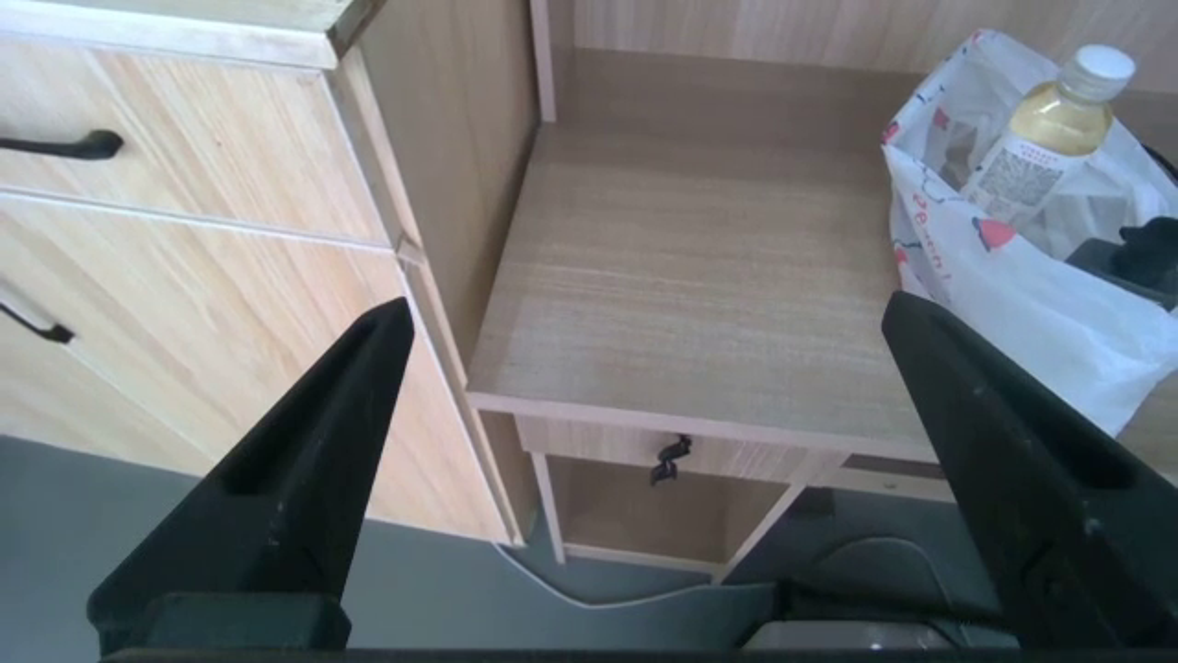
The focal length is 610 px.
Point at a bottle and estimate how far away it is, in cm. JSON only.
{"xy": [1061, 122], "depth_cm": 41.2}
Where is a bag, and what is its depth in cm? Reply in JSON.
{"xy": [1086, 334], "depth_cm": 36.4}
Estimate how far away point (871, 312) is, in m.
0.484
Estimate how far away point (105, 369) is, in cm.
64.2
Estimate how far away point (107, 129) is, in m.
0.336
